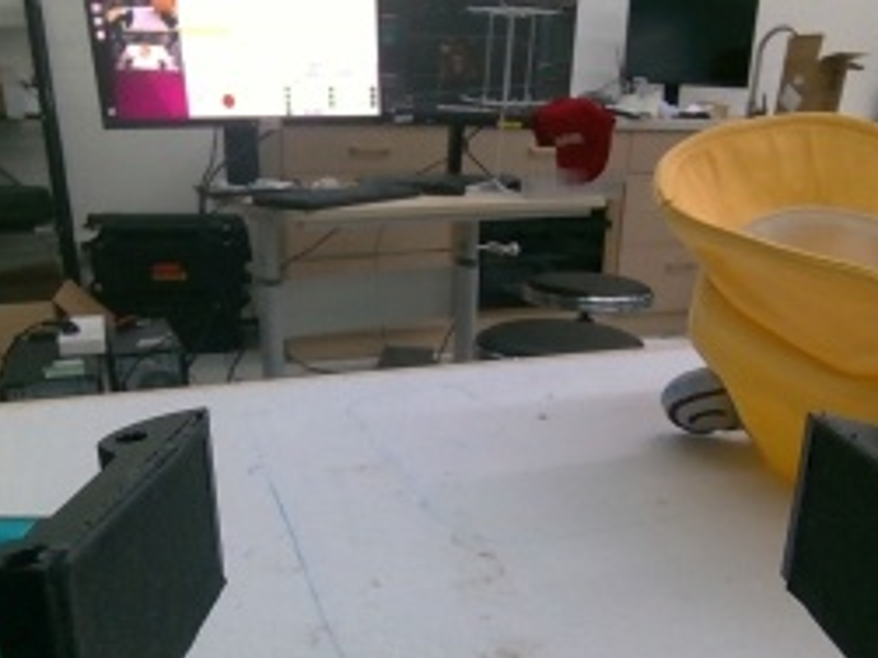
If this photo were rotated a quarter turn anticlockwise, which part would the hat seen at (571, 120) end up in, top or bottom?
top
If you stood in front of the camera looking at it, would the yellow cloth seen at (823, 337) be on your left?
yes
